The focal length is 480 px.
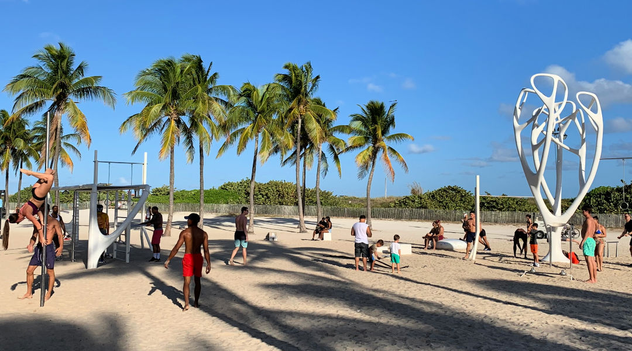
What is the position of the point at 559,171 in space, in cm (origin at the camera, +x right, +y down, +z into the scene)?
(768, -14, 1509)

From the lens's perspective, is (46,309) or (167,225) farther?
(167,225)

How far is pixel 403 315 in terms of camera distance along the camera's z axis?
7418 millimetres

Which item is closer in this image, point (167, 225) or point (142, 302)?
point (142, 302)

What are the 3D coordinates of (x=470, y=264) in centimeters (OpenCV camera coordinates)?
(450, 259, 1398)

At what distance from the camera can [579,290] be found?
9.71 metres

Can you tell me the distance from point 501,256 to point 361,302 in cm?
934

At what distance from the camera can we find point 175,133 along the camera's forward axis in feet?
75.3

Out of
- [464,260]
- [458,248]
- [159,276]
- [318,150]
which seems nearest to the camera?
[159,276]

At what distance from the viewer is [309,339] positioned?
6.16 meters

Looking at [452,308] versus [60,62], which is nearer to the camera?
[452,308]

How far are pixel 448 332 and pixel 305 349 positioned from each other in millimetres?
2035

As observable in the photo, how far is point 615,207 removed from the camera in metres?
34.8

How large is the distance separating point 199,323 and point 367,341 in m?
2.51

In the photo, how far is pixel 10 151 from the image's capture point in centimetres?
4022

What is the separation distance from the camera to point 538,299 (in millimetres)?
8719

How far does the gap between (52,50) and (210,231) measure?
12.4 m

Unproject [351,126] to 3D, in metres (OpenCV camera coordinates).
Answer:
(2.29, -3.19, 30.91)

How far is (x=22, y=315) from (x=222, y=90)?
18404 mm

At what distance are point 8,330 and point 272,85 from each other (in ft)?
70.9

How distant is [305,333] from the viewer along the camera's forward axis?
255 inches

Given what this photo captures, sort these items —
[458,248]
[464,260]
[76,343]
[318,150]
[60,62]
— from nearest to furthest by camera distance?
[76,343], [464,260], [458,248], [60,62], [318,150]

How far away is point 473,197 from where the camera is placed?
4419cm
